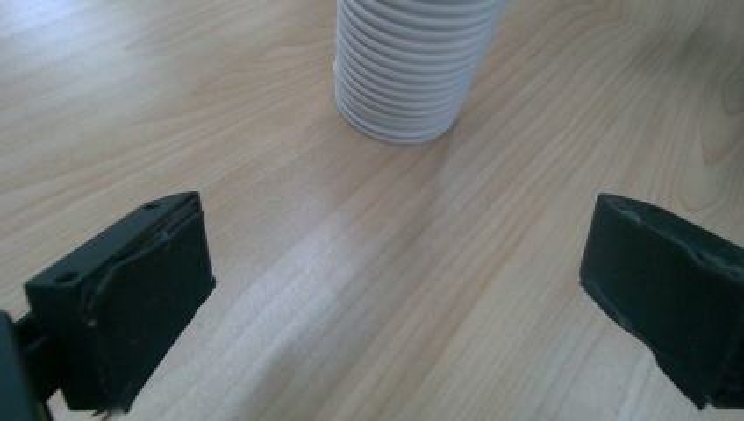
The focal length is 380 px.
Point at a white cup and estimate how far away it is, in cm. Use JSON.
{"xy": [411, 44], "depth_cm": 15.1}
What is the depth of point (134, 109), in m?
0.194
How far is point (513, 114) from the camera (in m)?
0.224
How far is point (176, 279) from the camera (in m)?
0.076
